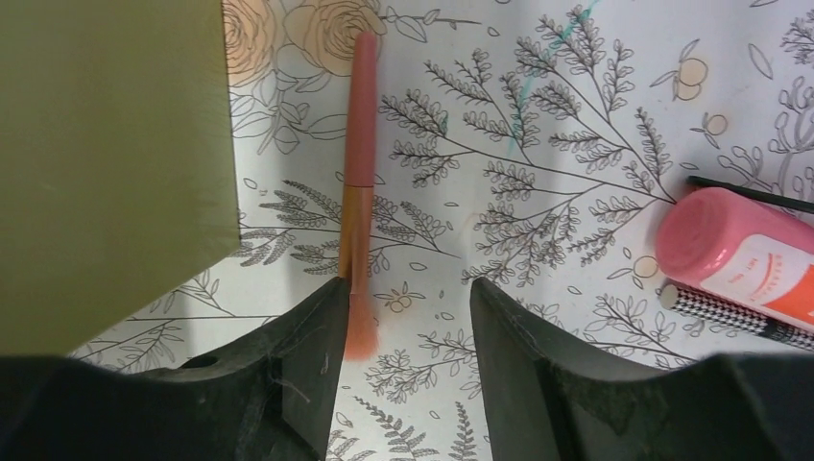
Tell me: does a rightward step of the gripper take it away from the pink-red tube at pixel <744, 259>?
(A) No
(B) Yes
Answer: (A) No
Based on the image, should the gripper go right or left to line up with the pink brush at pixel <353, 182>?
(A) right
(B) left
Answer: (B) left
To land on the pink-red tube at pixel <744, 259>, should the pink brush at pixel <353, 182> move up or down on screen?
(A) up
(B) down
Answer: (B) down
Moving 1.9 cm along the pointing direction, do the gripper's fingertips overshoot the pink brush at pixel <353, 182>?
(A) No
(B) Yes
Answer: (A) No
